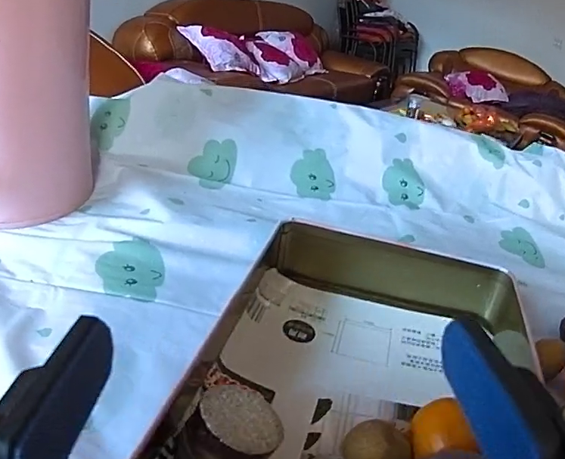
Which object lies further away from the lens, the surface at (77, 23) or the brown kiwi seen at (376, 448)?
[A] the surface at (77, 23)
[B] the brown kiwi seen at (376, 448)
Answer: A
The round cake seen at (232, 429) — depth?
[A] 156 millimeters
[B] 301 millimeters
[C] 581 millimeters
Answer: A
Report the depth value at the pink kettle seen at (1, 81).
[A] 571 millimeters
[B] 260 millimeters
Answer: B
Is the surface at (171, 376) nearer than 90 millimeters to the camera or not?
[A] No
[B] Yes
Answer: A
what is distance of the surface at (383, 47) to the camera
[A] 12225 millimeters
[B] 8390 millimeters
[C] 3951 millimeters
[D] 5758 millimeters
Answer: C
